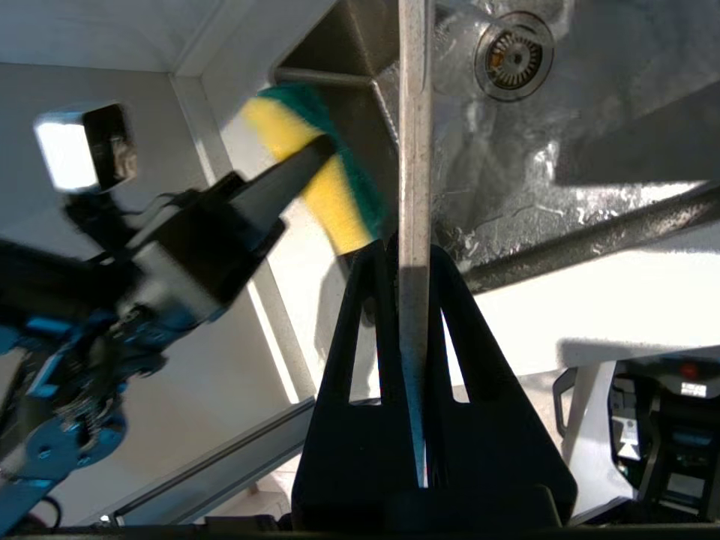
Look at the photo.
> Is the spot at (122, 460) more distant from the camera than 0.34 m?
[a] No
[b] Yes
b
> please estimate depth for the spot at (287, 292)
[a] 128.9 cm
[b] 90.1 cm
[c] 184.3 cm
b
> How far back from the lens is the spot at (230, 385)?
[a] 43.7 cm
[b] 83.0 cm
b
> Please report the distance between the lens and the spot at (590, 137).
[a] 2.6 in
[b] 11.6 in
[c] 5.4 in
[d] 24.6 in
d
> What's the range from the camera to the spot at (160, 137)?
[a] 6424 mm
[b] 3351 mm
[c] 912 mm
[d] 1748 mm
c
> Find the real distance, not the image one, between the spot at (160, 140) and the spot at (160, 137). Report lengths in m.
0.007 m
